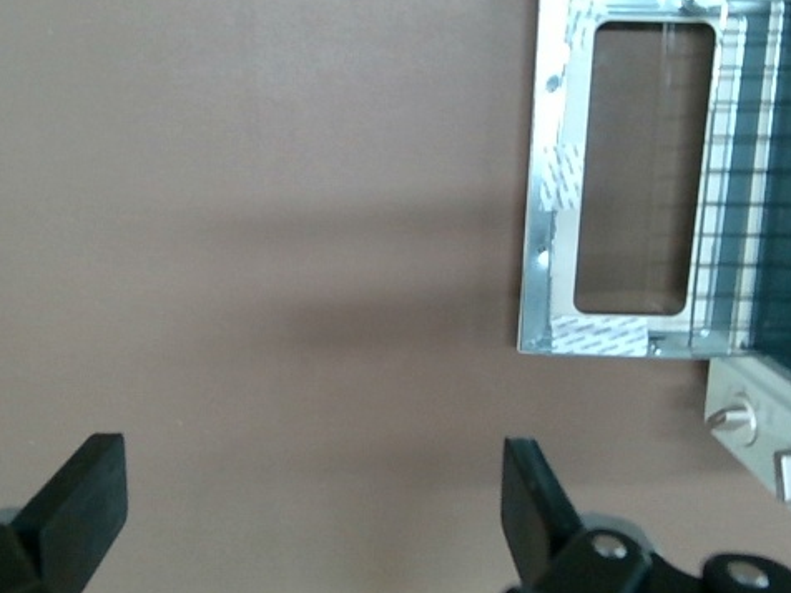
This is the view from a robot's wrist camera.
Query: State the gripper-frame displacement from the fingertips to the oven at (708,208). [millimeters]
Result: right: 266, then up: 19, then forward: 332
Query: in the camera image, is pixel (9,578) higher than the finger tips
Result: no
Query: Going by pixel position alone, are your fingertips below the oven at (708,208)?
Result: yes
